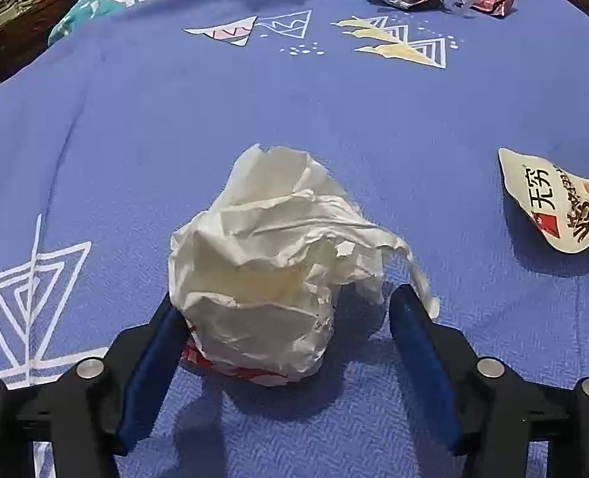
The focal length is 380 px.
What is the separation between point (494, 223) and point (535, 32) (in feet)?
1.021

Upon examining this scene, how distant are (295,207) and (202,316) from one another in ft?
0.131

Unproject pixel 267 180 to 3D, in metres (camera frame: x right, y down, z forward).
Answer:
(-0.008, -0.017, 0.108)

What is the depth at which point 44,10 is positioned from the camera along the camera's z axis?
46.63 inches

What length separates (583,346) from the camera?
121mm

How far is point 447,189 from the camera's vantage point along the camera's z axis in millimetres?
181

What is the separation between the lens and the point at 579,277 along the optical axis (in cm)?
14.0

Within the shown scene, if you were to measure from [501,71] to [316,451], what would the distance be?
0.300m

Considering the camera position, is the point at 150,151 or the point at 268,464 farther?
the point at 150,151

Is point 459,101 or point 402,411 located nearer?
point 402,411

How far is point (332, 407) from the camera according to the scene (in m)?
0.125

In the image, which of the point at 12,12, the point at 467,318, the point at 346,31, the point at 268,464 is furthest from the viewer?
the point at 12,12

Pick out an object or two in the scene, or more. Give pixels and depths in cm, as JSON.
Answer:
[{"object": "blue bedspread", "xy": [178, 134], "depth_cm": 23.1}]

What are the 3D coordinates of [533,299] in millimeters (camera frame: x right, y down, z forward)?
(103, 28, 138)

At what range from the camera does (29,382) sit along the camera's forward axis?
0.131m

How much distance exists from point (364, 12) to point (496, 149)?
259 millimetres

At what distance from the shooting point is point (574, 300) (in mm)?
134

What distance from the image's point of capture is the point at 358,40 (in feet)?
0.990
